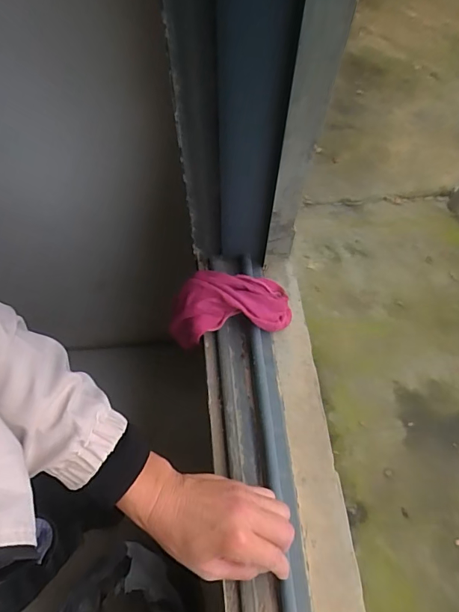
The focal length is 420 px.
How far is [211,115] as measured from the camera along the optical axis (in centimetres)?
34.2

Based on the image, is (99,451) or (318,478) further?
(318,478)

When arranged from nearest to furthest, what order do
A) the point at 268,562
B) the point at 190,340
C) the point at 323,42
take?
the point at 323,42, the point at 268,562, the point at 190,340

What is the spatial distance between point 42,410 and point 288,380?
0.29 meters

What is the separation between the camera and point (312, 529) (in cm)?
44.8

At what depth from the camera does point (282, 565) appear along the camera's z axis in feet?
1.24

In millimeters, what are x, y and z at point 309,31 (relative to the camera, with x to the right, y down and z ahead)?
(65, -223, 342)

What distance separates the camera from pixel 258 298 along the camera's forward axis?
502 millimetres

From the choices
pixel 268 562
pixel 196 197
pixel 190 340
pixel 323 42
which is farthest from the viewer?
pixel 190 340

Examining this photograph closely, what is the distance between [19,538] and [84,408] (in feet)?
0.42

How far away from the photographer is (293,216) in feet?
1.68

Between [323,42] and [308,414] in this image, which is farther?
[308,414]

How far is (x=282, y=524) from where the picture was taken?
1.260ft

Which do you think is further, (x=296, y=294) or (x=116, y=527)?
(x=116, y=527)

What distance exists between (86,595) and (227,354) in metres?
0.73

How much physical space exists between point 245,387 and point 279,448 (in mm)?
77

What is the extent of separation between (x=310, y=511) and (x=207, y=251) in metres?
0.32

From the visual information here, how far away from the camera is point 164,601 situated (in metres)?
0.81

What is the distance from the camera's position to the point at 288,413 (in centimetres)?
50.3

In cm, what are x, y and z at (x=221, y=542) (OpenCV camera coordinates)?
(-0.7, 19.8, 35.4)

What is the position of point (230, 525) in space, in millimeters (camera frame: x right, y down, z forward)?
(1, 186, 357)

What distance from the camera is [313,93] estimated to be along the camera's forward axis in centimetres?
37.9

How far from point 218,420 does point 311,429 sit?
0.12 meters
